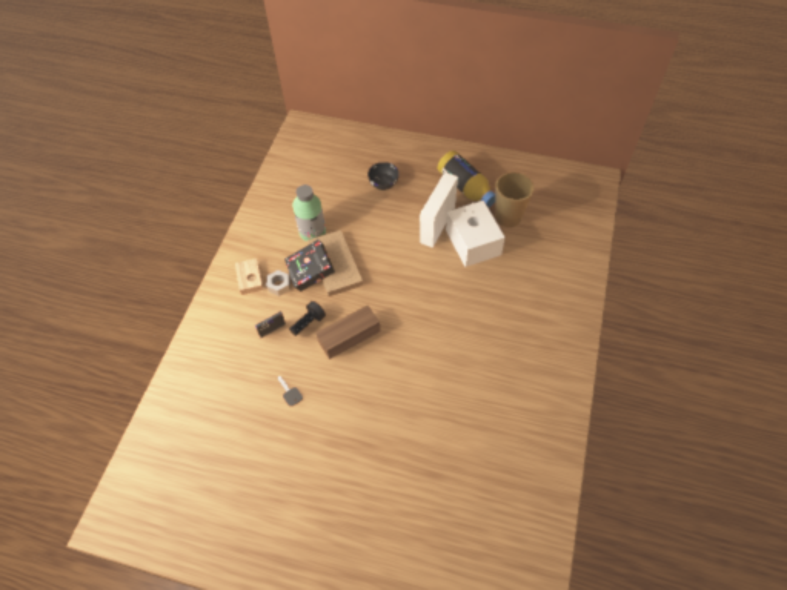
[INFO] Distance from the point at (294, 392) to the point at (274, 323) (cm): 13.0 cm
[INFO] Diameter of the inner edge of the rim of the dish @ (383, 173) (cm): 6.1 cm
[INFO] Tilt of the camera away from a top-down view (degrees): 32 degrees
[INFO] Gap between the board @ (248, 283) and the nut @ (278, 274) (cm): 1.0 cm
